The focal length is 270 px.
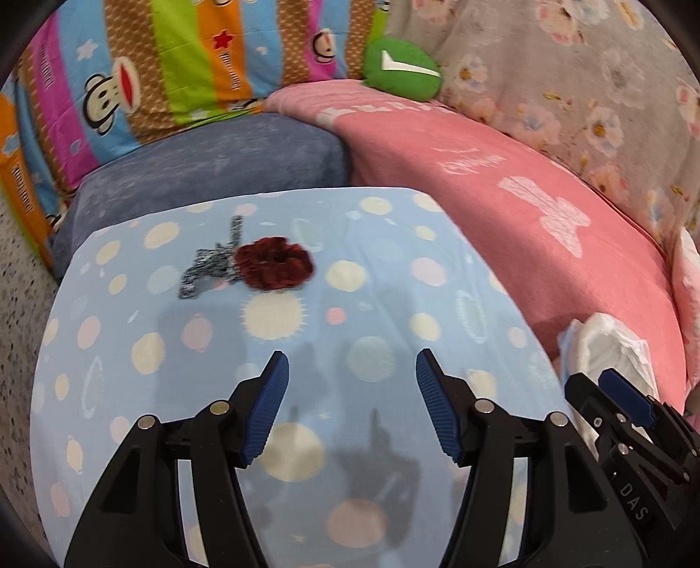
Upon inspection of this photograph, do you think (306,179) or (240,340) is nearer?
(240,340)

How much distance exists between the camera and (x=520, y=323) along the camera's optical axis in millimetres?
294

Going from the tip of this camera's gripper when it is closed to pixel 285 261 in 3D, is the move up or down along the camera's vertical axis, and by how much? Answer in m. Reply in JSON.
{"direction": "up", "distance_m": 0.058}

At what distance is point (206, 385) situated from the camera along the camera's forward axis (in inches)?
8.15

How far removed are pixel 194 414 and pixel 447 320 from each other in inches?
10.82

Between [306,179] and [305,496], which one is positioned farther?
[306,179]

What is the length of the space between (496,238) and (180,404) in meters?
0.510

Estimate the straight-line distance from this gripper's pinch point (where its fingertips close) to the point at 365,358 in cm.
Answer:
12.2

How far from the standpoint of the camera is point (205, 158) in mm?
520

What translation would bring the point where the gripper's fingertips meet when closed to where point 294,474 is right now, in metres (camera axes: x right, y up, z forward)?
(-0.045, -0.117, 0.041)

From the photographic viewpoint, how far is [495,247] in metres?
0.434

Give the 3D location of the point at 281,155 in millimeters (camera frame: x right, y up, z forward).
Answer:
(-163, 302, 571)

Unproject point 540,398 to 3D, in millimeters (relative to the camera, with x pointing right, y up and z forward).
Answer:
(213, -129, 227)

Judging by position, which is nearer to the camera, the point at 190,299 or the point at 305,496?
the point at 305,496

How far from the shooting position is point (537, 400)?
0.226 m

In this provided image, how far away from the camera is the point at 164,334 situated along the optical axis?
23.1 centimetres

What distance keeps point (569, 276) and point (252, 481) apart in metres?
0.504

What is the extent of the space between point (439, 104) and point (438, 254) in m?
1.033

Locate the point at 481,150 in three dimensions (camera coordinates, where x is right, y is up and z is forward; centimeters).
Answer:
(35.2, 35.7, 59.8)

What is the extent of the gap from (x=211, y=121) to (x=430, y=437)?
0.990 m

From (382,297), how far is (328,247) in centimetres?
9.6

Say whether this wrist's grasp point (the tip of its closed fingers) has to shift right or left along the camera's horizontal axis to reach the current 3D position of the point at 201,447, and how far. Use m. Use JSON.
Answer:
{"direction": "left", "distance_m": 0.041}

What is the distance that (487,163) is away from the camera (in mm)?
533

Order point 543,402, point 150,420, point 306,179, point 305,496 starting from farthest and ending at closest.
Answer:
1. point 306,179
2. point 543,402
3. point 305,496
4. point 150,420

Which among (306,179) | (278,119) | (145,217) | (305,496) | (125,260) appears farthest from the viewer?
(278,119)

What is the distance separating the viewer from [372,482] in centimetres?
17.3

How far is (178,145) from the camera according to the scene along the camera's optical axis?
1.893ft
